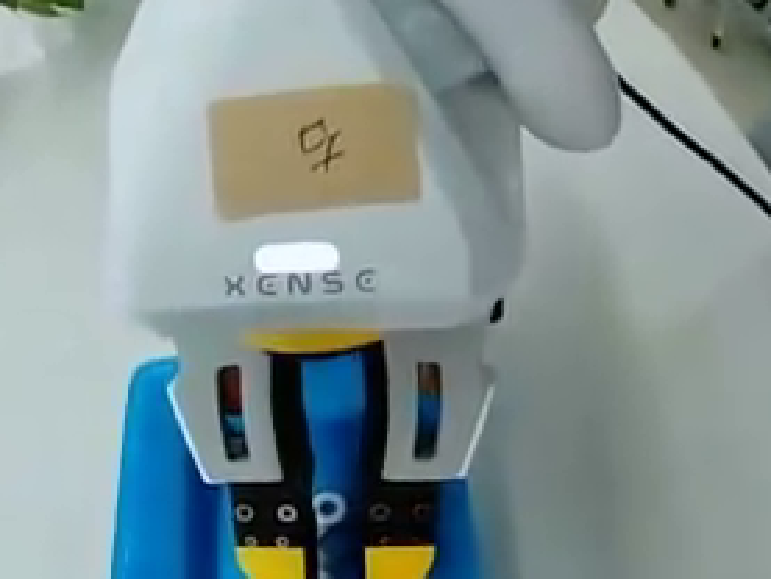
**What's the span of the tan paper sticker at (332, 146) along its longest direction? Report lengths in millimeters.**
That's around 25 millimeters.

